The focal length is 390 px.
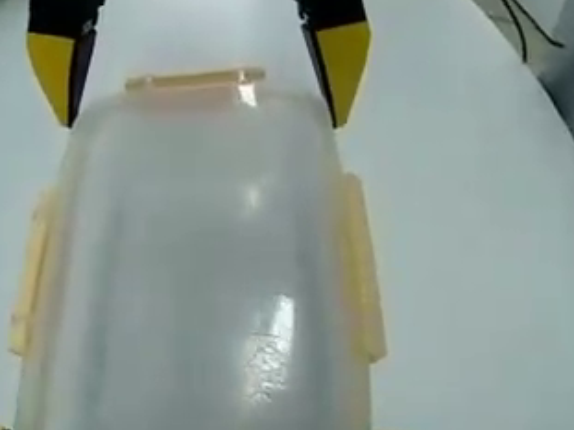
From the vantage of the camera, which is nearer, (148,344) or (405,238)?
(148,344)

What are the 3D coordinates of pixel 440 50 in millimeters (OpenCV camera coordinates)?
(142, -144, 307)

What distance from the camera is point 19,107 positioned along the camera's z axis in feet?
0.835

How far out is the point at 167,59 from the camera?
0.279 m

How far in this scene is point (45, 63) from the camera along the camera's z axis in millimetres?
117

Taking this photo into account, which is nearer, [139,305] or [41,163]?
[139,305]

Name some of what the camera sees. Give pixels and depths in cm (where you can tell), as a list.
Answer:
- white table (495, 261): 20.6 cm
- clear plastic food container (196, 316)

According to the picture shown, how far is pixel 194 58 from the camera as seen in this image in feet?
0.922

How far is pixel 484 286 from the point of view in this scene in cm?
19.8

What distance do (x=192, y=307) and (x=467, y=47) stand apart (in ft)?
1.102

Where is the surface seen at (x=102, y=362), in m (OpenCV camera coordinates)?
(-0.068, 0.056, 0.128)

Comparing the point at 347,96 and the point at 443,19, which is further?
the point at 443,19

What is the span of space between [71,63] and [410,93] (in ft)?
0.753

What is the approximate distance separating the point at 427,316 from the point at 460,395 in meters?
0.045

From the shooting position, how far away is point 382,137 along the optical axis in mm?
246

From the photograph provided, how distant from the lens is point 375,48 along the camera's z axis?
0.298 m

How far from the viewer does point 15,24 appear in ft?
1.095

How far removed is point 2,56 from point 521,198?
47.2 centimetres
